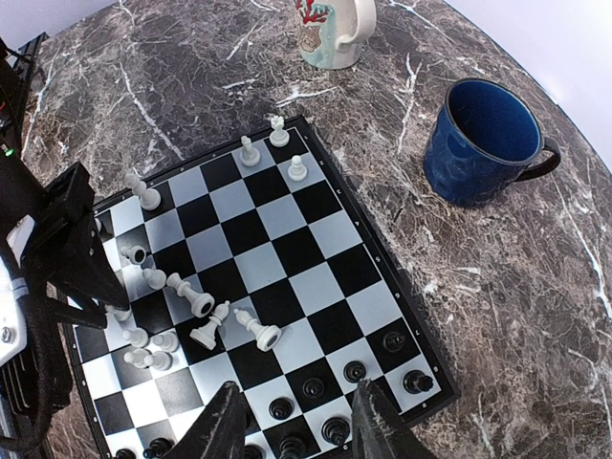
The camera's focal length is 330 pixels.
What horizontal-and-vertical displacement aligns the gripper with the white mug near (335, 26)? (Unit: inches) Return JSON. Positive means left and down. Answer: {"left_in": -1.5, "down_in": -5.9}
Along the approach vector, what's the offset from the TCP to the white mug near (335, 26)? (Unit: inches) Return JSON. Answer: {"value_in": 11.4}
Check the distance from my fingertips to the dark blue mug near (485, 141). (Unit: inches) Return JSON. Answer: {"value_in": 11.3}
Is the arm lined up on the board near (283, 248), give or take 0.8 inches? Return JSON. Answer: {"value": false}
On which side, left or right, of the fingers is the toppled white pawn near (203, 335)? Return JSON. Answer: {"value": "left"}
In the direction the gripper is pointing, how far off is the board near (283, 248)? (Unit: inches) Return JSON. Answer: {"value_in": 6.2}
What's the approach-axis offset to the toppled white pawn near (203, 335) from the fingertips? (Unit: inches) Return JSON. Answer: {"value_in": 3.7}
